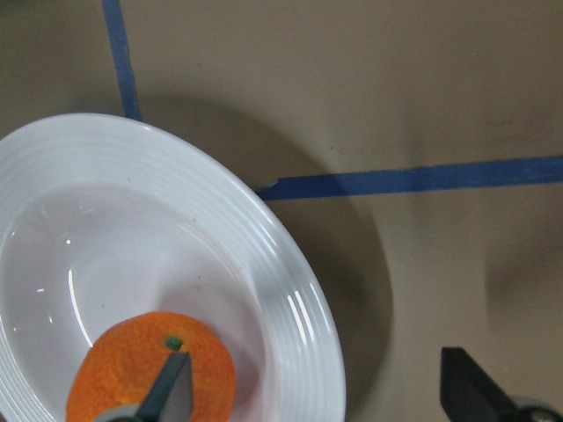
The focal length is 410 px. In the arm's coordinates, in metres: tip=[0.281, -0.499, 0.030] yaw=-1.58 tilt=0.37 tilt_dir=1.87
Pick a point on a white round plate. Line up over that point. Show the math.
White round plate: at (126, 223)
Going straight down, the gripper lands at: (319, 351)
Offset right in the picture ≈ -0.100 m
Offset up in the picture ≈ 0.045 m
Picture right, in the arm's axes = (cos(yaw), sin(yaw)) = (cos(-1.58), sin(-1.58)) = (-0.009, -1.000)
Picture up, in the arm's axes = (-sin(yaw), cos(yaw)) = (1.000, -0.009)
Move = offset right × picture right + offset up × picture up = -0.100 × (-0.009, -1.000) + 0.045 × (1.000, -0.009) = (0.046, 0.100) m
Goal = tip + move = (0.281, -0.499) + (0.046, 0.100) = (0.327, -0.399) m
Distance to move = √(0.046² + 0.100²) = 0.110 m
Lined up before moving (within 0.02 m)? 0.110 ≥ 0.02, so no
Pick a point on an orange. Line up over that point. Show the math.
Orange: at (121, 365)
Going straight down, the gripper lands at: (319, 351)
Offset right in the picture ≈ -0.077 m
Offset up in the picture ≈ -0.005 m
Picture right, in the arm's axes = (cos(yaw), sin(yaw)) = (cos(-1.58), sin(-1.58)) = (-0.009, -1.000)
Picture up, in the arm's axes = (-sin(yaw), cos(yaw)) = (1.000, -0.009)
Move = offset right × picture right + offset up × picture up = -0.077 × (-0.009, -1.000) + (-0.005) × (1.000, -0.009) = (-0.004, 0.077) m
Goal = tip + move = (0.281, -0.499) + (-0.004, 0.077) = (0.277, -0.422) m
Distance to move = √((-0.004)² + 0.077²) = 0.077 m
Lined up before moving (within 0.02 m)? 0.077 ≥ 0.02, so no
